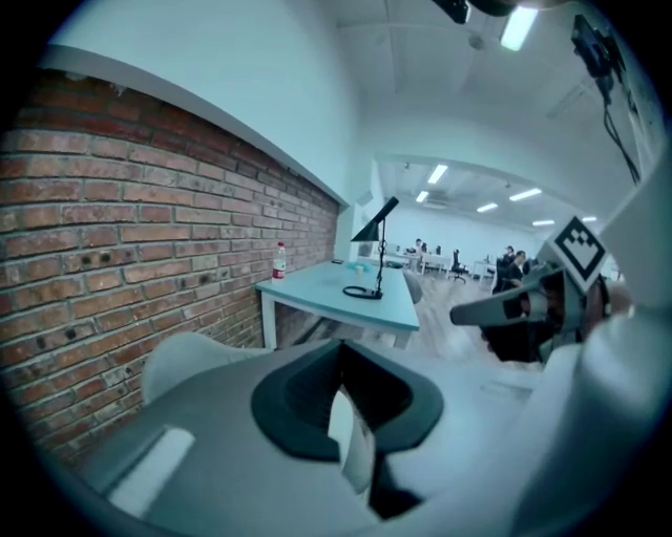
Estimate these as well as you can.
Input: Camera distance of pixel (x=216, y=355)?
Output: In this image, the depth of pixel (x=216, y=355) is roughly 0.37m.
Input: Say how far pixel (x=216, y=355) is from pixel (x=366, y=273).
Output: The distance separating pixel (x=216, y=355) and pixel (x=366, y=273) is roughly 1.19m.
Input: what's the real distance pixel (x=411, y=131) to pixel (x=403, y=133)
Output: The estimated distance from pixel (x=403, y=133) to pixel (x=411, y=131) is 0.10m.
Input: camera to pixel (x=411, y=131) distance pls
Output: The distance between the lens and pixel (x=411, y=131) is 1.52m.
Input: Which is the closer of the two, pixel (x=216, y=254) or pixel (x=441, y=147)?
Output: Checking pixel (x=216, y=254) against pixel (x=441, y=147), the one with less depth is pixel (x=216, y=254).
Input: what depth is pixel (x=403, y=133) at
Output: The depth at pixel (x=403, y=133) is 1.55m.
